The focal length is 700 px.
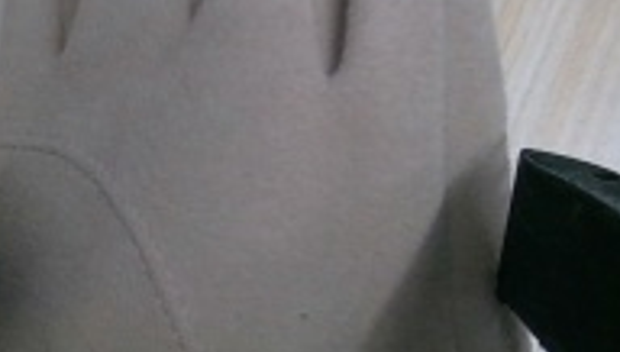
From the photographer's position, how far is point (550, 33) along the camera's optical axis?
0.163m

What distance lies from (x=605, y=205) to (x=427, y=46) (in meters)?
0.055

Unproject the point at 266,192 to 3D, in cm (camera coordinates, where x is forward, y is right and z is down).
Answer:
(10.9, -0.7, 0.2)

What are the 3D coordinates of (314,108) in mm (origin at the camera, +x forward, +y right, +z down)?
(119, 0, -11)

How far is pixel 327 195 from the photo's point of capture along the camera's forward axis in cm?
11.1

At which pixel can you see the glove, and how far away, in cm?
(240, 159), 11.1 cm

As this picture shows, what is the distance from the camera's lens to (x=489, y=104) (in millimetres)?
133

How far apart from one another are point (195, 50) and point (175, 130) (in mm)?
18

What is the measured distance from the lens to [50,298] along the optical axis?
0.315 ft

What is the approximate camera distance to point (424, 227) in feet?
0.366

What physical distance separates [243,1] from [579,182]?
6.6cm

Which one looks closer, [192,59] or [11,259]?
[11,259]

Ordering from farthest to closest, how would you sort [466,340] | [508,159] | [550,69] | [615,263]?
[550,69]
[508,159]
[466,340]
[615,263]

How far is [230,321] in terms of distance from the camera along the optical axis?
9.9 cm

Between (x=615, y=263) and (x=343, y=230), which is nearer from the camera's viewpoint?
(x=615, y=263)

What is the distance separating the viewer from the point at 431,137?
0.121m

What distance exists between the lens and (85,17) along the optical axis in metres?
0.122

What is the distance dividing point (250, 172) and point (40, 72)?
4.1 centimetres
